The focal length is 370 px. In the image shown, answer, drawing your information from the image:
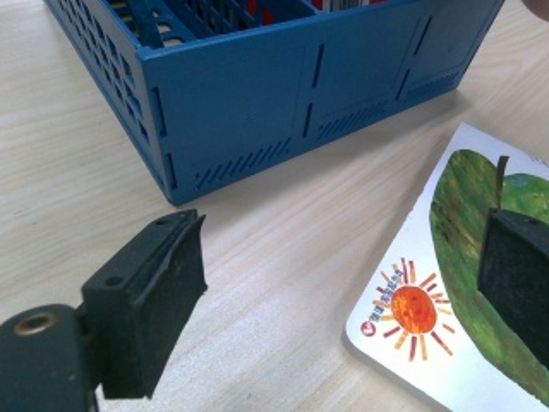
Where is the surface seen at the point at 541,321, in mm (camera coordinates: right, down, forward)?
(56, 24, 73)

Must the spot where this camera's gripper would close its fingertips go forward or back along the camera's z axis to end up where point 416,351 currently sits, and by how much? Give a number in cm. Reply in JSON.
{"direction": "forward", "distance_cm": 4.7}

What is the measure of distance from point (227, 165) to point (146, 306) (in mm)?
140

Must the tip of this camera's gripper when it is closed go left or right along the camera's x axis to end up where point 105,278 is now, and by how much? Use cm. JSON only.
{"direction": "left", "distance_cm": 4.9}

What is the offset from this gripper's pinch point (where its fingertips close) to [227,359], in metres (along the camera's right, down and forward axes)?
(-0.039, 0.059, 0.050)

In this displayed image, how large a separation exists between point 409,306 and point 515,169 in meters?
0.129

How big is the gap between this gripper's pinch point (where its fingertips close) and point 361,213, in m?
0.108

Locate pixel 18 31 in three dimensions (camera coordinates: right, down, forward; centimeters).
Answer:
(-18.8, -12.8, 28.6)

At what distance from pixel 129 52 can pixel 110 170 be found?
0.089 metres

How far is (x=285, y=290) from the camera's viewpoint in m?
0.182

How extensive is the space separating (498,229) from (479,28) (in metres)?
0.230

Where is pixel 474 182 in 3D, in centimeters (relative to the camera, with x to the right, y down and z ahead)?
(12.2, -1.4, 21.7)

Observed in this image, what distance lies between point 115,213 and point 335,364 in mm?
133

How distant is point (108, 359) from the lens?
0.068 m

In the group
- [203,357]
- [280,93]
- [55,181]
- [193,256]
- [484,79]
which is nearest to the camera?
[193,256]

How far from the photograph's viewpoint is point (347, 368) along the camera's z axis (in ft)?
0.534

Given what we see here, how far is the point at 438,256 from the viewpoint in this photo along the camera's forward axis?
186 millimetres

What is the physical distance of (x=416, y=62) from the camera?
0.235 metres

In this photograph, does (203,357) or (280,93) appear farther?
(280,93)

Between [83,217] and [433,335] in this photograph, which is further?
[83,217]

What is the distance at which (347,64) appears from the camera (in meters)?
0.198

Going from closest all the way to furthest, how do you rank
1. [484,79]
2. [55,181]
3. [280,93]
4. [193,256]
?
[193,256]
[280,93]
[55,181]
[484,79]

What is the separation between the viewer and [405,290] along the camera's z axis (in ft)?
0.572

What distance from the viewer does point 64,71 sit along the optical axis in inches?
10.41

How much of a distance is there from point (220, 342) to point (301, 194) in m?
0.094

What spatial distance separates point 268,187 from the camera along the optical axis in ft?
0.722

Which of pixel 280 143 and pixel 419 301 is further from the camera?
pixel 280 143
